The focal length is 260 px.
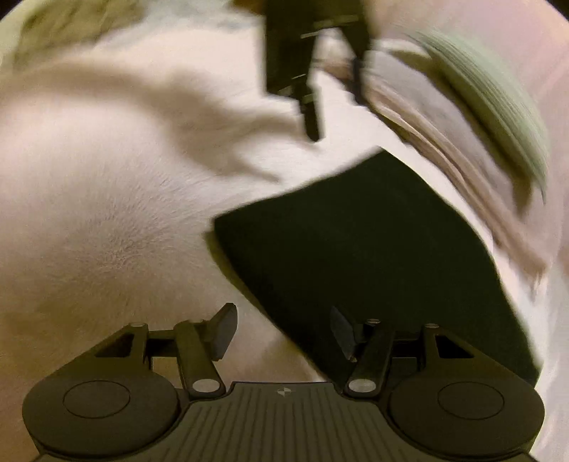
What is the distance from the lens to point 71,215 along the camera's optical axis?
169 mm

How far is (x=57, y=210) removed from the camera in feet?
0.540

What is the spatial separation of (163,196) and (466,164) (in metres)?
0.477

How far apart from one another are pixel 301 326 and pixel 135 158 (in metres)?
0.208

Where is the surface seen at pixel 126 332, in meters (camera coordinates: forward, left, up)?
(0.076, 0.051, -0.031)

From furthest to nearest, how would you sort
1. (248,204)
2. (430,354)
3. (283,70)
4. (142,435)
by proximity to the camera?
1. (248,204)
2. (283,70)
3. (430,354)
4. (142,435)

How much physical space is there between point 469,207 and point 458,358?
1.650 feet

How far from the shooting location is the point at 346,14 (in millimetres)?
142

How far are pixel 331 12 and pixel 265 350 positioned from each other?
0.807 ft

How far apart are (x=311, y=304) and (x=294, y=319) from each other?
0.018 meters

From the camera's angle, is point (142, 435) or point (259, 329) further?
point (259, 329)

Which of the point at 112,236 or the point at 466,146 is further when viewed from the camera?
the point at 466,146

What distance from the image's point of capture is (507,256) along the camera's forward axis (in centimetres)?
42.6

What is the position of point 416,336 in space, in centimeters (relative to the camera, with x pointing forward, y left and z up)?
(7.9, -4.8, -3.3)

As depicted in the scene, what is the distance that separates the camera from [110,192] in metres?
0.193

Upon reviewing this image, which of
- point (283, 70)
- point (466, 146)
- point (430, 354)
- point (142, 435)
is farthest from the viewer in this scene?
point (466, 146)

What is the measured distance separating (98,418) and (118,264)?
15.3cm

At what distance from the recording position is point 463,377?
0.160ft

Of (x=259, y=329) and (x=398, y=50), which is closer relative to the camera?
(x=259, y=329)

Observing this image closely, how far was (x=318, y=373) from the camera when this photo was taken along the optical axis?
17.8 centimetres

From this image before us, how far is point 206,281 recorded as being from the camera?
7.39 inches

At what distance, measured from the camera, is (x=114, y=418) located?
39mm

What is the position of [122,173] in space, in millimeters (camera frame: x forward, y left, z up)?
(205, 139, 59)
